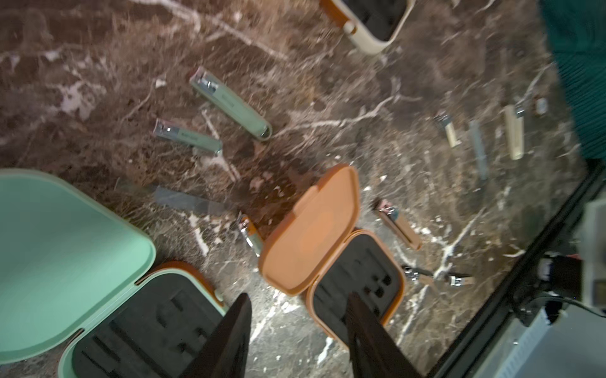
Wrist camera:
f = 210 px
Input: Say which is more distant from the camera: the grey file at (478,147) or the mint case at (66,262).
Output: Looks like the grey file.
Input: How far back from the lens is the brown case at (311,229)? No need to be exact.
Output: It's roughly 7 inches from the lens.
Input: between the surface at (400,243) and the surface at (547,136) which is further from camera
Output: That's the surface at (547,136).
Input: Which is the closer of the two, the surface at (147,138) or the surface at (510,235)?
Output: It looks like the surface at (147,138) is nearer.
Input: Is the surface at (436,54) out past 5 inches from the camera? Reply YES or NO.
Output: YES.
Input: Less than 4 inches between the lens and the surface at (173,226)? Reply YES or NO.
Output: NO.
